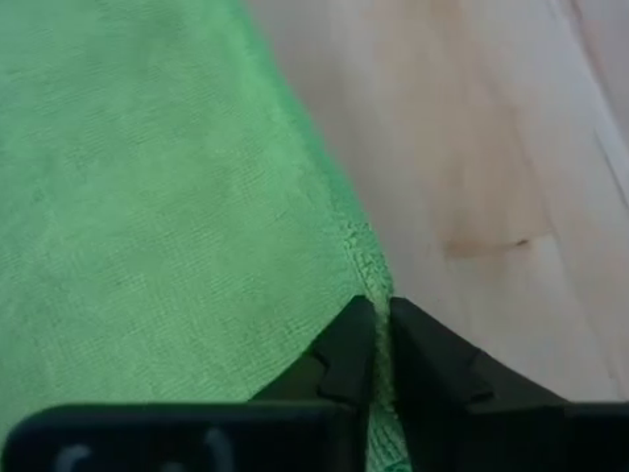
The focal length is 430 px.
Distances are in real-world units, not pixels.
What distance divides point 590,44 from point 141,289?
0.655 feet

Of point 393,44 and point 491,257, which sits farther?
point 393,44

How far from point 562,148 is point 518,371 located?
0.087m

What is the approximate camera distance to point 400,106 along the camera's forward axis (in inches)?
6.30

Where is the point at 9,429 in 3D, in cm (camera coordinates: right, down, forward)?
(-8.4, 5.4, 12.3)

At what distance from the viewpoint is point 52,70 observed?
0.493ft

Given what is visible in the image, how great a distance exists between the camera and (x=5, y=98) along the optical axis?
146 millimetres

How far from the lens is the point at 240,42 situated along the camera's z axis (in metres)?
0.160

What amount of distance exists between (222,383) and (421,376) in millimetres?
75

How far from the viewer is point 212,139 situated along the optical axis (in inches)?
5.89

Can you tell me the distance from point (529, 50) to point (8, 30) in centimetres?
19.4

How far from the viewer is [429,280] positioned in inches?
5.63

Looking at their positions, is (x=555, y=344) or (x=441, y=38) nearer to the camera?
(x=555, y=344)

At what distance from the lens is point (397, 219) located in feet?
0.486

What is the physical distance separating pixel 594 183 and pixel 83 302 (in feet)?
0.599

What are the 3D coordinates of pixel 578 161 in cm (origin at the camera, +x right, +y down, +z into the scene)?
(10.2, -2.9, 15.8)

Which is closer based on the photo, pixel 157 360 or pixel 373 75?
pixel 157 360

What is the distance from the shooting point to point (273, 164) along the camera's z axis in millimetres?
148

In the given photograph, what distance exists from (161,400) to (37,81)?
11.3 cm

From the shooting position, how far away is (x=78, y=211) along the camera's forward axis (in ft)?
0.459

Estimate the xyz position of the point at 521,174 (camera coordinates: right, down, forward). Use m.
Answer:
(0.078, -0.023, 0.155)
